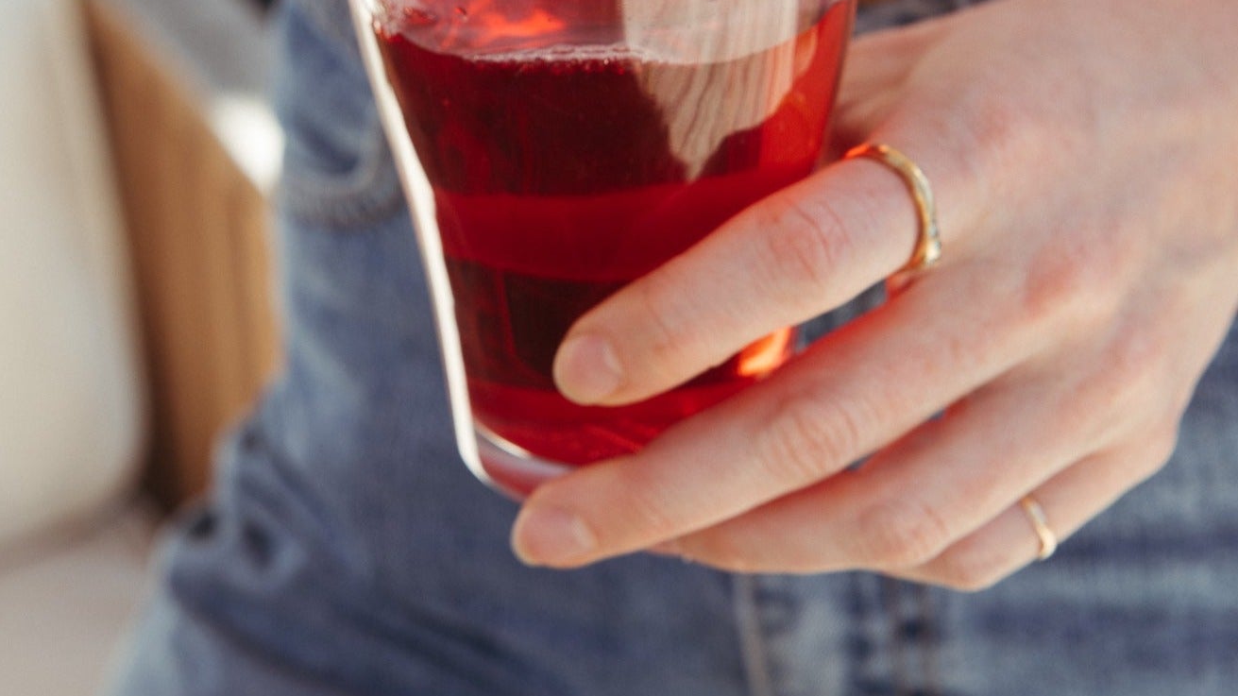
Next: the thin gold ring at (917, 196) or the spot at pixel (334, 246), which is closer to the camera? It looks like the thin gold ring at (917, 196) is nearer.
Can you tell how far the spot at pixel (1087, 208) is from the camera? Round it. It's 43 centimetres away.
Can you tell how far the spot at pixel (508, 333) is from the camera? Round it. It's 43 centimetres away.
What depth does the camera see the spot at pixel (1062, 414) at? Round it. I'd estimate 43 centimetres.
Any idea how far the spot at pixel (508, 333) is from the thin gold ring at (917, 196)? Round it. Around 7 centimetres, point to point.
